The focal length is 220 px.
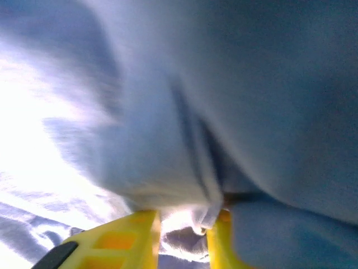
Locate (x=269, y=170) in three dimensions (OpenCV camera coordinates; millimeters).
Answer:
(27, 10, 65)

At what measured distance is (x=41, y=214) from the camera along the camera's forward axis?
10.3 centimetres

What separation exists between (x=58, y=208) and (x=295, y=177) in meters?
0.100

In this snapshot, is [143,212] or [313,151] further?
[143,212]

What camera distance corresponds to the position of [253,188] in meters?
0.073

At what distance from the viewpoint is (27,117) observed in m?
0.076

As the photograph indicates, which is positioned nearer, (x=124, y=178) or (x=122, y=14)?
(x=122, y=14)

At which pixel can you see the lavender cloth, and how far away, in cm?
(182, 224), 9.1 cm

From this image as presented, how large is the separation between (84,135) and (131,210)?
0.117 ft

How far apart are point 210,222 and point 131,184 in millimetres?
32

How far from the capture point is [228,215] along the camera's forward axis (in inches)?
3.17

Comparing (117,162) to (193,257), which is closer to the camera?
(117,162)

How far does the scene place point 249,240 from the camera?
0.065 meters

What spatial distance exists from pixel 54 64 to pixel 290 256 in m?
0.084

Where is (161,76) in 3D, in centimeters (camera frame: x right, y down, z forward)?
(-0.5, -1.6, 6.0)

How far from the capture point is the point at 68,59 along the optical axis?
6.3cm

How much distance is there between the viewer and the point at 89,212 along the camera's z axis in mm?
98

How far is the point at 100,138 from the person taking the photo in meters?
0.076
